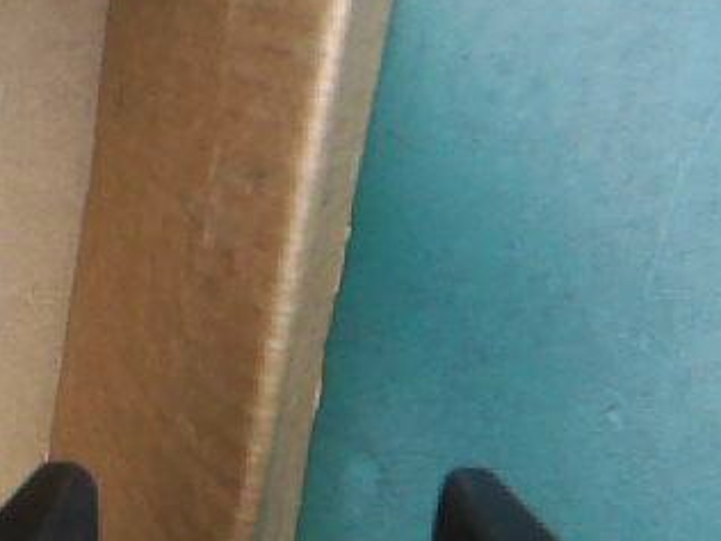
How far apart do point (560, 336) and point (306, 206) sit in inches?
4.69

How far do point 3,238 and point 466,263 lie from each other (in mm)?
98

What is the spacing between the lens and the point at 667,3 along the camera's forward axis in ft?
0.739

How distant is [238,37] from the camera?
134 millimetres

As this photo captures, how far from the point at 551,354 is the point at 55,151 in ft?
0.364

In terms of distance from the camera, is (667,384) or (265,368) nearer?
(265,368)

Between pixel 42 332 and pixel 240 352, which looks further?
pixel 42 332

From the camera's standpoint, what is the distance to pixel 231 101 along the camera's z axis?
5.31 inches

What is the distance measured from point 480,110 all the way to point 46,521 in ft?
0.493

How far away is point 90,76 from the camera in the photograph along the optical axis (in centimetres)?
22.9

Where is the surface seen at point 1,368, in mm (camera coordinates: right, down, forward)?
(-78, 21, 239)

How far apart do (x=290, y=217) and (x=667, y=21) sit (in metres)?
0.126

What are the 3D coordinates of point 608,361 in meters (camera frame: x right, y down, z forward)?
(0.050, 0.018, 0.235)

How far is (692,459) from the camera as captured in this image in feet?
0.776

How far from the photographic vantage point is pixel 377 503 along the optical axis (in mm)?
242

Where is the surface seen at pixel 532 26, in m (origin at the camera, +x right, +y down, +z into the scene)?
(0.034, -0.048, 0.227)

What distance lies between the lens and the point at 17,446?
9.51 inches

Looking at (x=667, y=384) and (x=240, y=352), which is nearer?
(x=240, y=352)

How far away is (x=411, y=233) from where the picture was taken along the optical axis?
0.234 metres

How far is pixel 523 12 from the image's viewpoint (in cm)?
22.7
